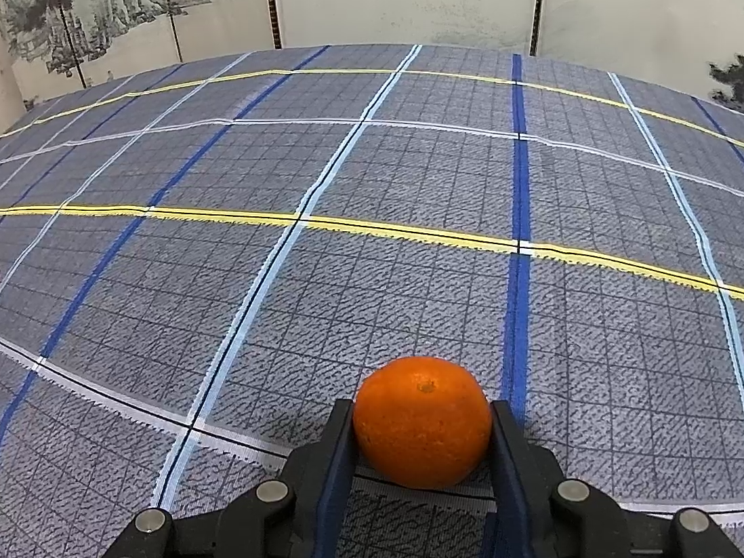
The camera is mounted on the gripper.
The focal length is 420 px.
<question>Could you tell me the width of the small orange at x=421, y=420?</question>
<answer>3.5 cm</answer>
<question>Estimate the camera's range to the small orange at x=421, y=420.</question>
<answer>9.7 cm</answer>
